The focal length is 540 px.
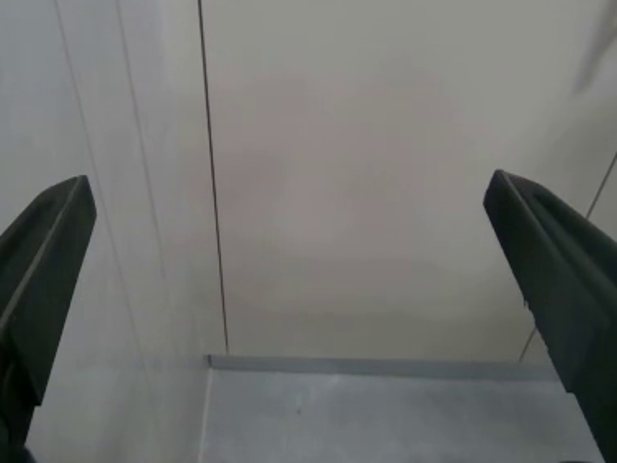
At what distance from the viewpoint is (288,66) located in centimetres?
51.7

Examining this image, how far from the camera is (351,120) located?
1.827 ft

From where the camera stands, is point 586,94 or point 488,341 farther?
point 488,341

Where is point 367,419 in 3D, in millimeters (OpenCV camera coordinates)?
(83, 271, 785)

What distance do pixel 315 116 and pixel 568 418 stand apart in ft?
1.969

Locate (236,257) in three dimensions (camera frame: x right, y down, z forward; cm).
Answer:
(-9.0, 3.3, 66.1)

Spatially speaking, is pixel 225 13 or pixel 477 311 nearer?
pixel 225 13

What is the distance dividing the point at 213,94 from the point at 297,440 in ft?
1.615

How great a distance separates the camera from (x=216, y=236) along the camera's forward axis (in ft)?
2.114

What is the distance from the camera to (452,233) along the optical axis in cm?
65.9

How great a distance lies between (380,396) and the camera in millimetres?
810

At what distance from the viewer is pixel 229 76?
521mm

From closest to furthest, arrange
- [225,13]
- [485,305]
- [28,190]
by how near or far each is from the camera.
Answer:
[28,190], [225,13], [485,305]

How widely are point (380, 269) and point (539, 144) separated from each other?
23.1 centimetres

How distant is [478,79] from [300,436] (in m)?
0.521

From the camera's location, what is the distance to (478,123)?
56.5cm

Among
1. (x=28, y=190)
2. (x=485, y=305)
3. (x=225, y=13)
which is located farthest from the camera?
(x=485, y=305)

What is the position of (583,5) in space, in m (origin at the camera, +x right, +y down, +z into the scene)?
(0.243, -0.201, 0.491)

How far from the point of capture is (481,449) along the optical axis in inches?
30.66

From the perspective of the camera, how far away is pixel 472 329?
778 millimetres

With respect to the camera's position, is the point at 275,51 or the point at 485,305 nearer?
the point at 275,51

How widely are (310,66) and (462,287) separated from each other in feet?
1.202

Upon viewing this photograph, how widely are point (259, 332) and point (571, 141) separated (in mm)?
455
